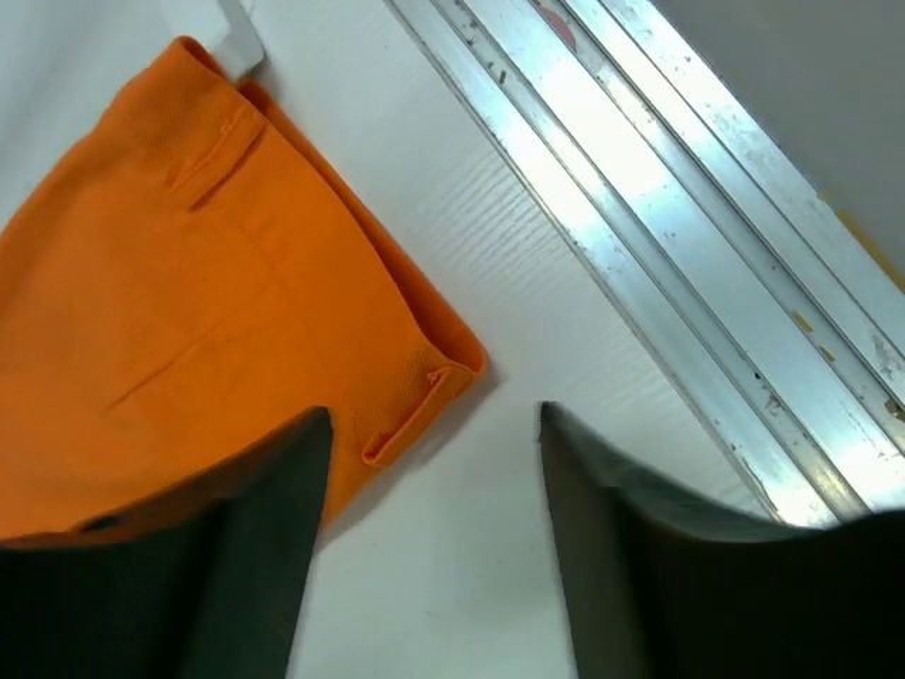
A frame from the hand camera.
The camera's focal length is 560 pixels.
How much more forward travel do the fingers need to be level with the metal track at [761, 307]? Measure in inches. 2.2 in
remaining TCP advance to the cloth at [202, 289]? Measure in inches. 4.0 in
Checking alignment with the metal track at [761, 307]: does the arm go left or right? right
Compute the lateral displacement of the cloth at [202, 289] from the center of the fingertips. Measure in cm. 10.9 cm to the left
